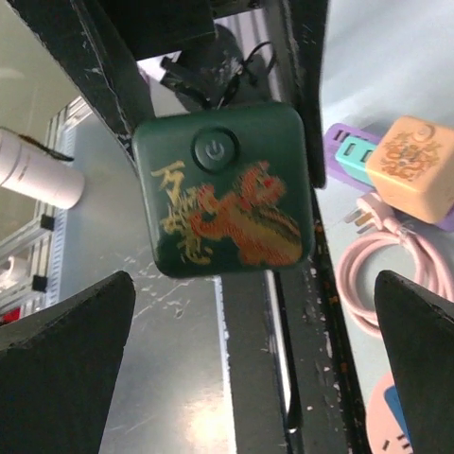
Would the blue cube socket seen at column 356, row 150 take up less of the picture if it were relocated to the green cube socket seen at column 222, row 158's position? no
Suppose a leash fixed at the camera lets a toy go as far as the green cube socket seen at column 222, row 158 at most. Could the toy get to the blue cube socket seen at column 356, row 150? no
